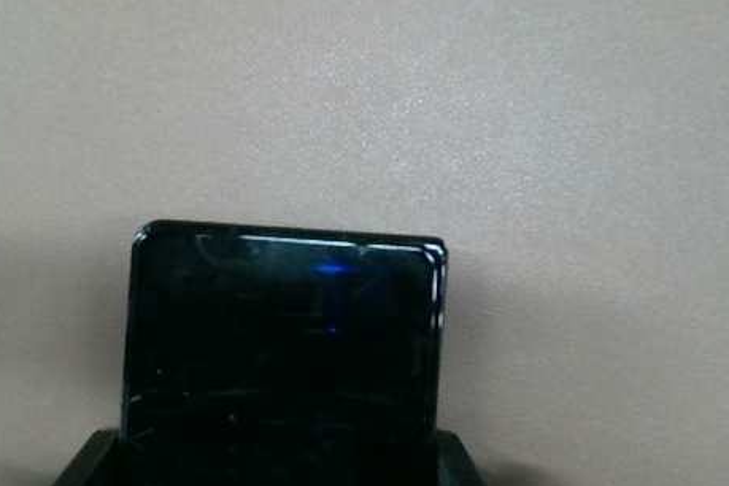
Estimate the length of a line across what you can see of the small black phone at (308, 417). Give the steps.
True span ≈ 6.8 cm
Edge pixels: (122, 406), (434, 425)
Apparent span = sqrt((434 - 122)^2 + (425 - 406)^2) = 313 px
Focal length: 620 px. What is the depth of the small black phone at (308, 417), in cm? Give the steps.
Distance = focal length * true span / apparent span = 620 * 6.8 / 313 = 13.5 cm
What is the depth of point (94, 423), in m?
0.150
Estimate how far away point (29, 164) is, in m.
0.151
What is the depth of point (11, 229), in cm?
15.1
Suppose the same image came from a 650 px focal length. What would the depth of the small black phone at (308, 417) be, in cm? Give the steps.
Distance = focal length * true span / apparent span = 650 * 6.8 / 313 = 14.1 cm
